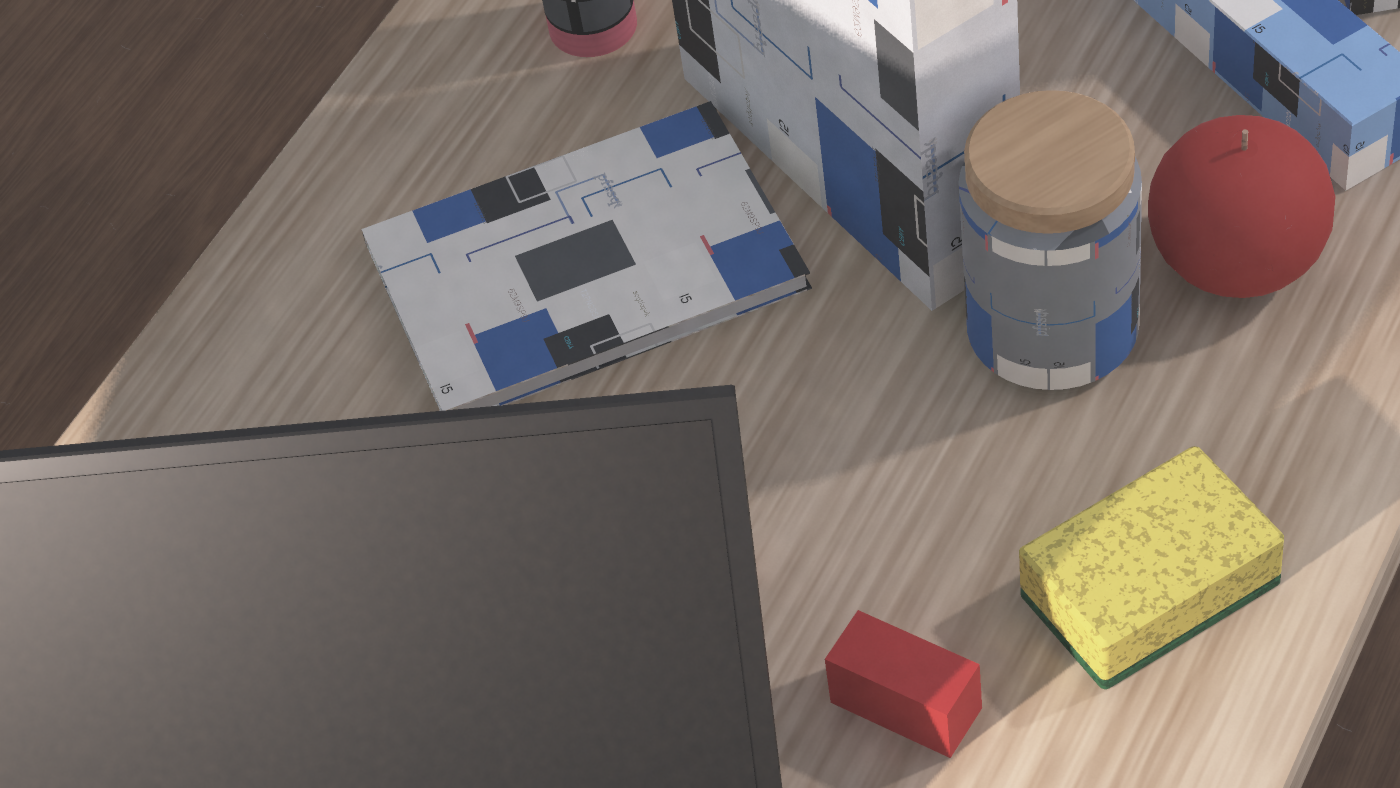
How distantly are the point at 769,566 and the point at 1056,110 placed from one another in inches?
8.65

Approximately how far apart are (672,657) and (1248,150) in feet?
1.158

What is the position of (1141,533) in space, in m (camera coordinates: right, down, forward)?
(0.174, 0.055, 1.139)

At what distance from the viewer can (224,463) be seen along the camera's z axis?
3.282 ft

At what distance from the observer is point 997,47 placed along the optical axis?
1170mm

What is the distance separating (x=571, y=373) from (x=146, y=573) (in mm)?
286

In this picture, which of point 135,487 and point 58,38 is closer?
point 135,487

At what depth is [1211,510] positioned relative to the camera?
1142 mm

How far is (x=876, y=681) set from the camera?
3.646 ft

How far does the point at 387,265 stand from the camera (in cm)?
130.0

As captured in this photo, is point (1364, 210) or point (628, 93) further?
point (628, 93)

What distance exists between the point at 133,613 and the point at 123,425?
25.8cm

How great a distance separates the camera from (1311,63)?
127.1 centimetres

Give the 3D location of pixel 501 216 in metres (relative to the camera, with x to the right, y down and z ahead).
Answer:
(-0.090, -0.081, 1.311)

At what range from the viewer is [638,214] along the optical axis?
1302 millimetres

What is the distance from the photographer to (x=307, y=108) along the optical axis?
90.95 inches

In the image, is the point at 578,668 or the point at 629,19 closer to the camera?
the point at 578,668
